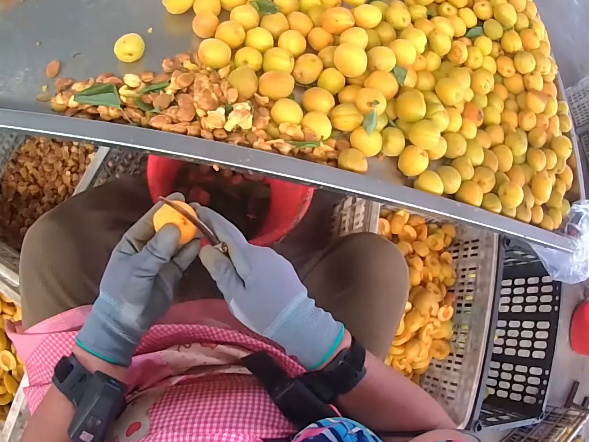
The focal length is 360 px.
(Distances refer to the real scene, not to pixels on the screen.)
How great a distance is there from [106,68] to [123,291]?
33.9 centimetres

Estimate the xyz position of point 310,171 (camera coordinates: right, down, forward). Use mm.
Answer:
(20, -62, 445)

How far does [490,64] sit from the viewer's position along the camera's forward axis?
59.9 cm

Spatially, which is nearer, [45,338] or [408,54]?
[45,338]

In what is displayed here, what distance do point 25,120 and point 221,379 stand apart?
39.4cm

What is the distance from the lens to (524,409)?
29.68 inches

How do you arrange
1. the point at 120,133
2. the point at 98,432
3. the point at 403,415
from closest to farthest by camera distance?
the point at 98,432
the point at 403,415
the point at 120,133

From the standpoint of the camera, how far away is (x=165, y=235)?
12.43 inches

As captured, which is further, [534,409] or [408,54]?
[534,409]

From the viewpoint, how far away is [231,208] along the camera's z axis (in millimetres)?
767

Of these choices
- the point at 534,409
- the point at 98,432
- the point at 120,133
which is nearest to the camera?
the point at 98,432

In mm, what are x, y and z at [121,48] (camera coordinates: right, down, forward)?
(-232, -240, 410)

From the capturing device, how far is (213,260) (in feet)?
1.049

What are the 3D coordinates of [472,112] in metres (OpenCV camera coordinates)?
(0.328, -0.195, 0.577)

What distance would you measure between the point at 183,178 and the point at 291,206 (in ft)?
0.879

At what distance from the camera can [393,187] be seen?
47.5 cm

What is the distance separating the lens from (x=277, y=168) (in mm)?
430

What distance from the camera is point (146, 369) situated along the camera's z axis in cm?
35.3

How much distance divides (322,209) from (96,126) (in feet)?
2.090

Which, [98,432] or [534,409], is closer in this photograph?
[98,432]

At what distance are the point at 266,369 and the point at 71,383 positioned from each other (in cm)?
19.6

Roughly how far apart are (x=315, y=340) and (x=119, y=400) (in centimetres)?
18.2

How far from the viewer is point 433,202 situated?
489 mm
